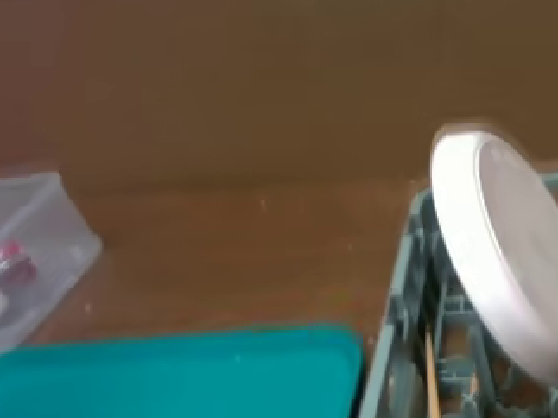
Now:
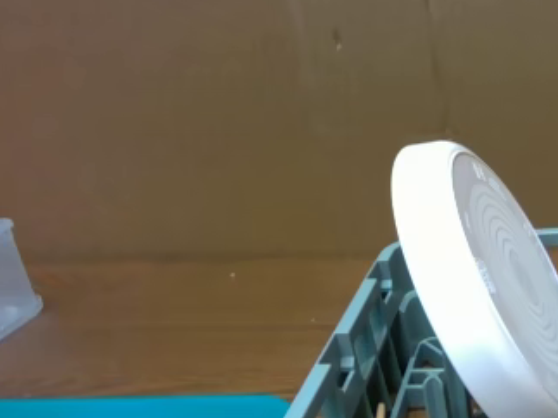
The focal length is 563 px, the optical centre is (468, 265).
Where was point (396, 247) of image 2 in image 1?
[424, 196]
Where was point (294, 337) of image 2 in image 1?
[336, 265]
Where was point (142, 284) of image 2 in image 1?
[183, 215]
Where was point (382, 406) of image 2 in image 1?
[429, 334]
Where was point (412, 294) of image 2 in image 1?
[438, 233]
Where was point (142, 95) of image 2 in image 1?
[148, 36]
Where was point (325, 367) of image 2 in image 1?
[390, 328]
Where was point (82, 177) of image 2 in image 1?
[102, 116]
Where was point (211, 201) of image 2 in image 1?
[231, 132]
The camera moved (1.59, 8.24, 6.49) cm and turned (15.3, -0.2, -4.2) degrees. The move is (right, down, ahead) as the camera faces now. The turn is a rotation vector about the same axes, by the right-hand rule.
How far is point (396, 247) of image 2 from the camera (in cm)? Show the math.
Same point in image 1: (424, 196)
Lens distortion: small
Corrected for the turn = (424, 196) rotated by (-15.3, 0.2, 4.2) degrees = (426, 344)
Disparity in y = 344 - 247 = 97 px
Pixels from centre = 344 - 265 = 79 px
Depth = (focal length × move down - pixels from centre × move ahead) / disparity = (563 × 8.24 - 79 × 6.49) / 97 = (4639.12 - 512.71) / 97 = 4126.41 / 97 = 42.5 cm
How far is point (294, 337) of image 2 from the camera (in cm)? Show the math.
Same point in image 1: (336, 265)
Lens distortion: small
Corrected for the turn = (336, 265) rotated by (-15.3, 0.2, 4.2) degrees = (328, 409)
Disparity in y = 409 - 337 = 72 px
Pixels from centre = 409 - 265 = 144 px
Depth = (focal length × move down - pixels from centre × move ahead) / disparity = (563 × 8.24 - 144 × 6.49) / 72 = (4639.12 - 934.56) / 72 = 3704.56 / 72 = 51.5 cm
